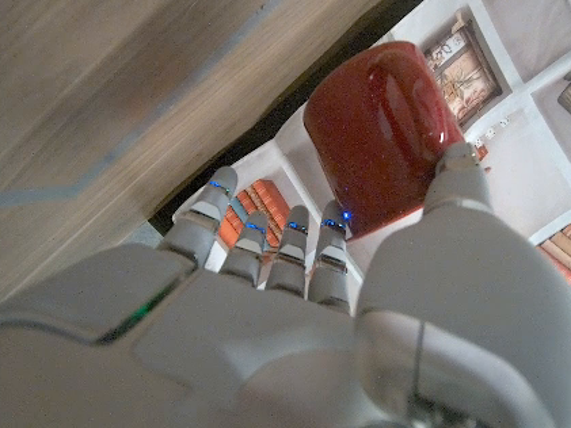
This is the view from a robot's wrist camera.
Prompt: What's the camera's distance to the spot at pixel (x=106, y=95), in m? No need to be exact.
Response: 0.23 m

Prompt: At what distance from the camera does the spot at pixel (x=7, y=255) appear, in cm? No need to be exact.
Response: 34 cm

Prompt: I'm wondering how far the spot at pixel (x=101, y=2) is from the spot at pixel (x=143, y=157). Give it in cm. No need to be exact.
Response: 20 cm

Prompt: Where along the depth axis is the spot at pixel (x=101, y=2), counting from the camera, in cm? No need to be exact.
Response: 17 cm

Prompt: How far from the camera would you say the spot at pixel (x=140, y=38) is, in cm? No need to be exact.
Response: 20 cm

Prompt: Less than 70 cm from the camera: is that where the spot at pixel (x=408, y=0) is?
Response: yes

